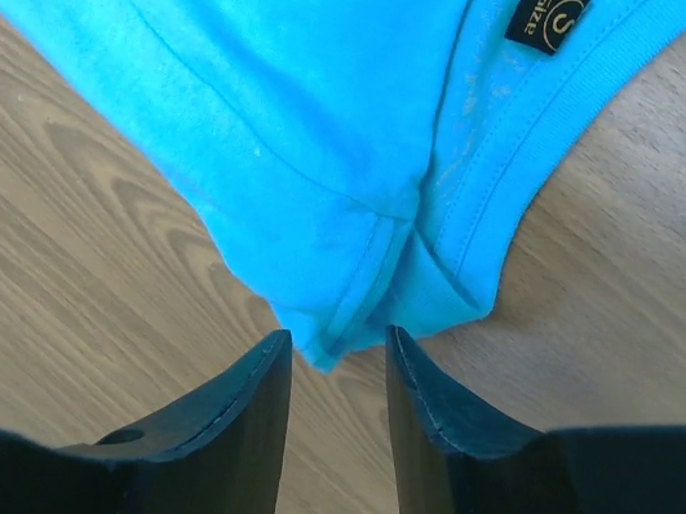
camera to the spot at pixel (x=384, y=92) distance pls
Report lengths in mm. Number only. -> 151
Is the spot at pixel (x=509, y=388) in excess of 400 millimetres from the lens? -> no
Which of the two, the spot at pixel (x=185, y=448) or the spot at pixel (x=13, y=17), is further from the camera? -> spot at pixel (x=13, y=17)
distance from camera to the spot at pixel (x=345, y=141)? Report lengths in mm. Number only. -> 153
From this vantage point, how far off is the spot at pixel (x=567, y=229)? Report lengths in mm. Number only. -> 154
